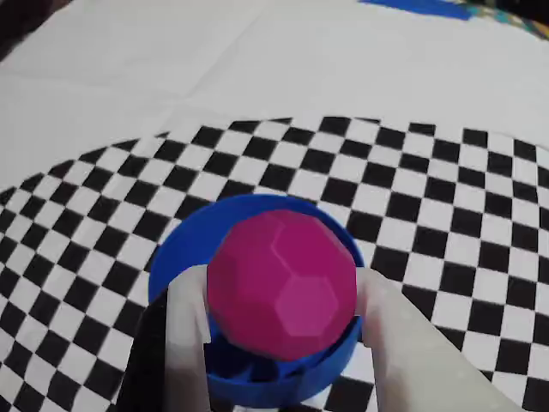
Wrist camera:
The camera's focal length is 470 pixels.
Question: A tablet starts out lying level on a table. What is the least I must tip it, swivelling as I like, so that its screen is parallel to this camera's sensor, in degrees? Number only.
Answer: 39

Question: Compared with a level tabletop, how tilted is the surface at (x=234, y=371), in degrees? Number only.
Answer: 2

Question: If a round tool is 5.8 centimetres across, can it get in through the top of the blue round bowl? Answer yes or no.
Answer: yes

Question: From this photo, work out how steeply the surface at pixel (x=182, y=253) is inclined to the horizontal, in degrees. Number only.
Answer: 85

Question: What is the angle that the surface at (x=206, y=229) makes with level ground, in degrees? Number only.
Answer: 86

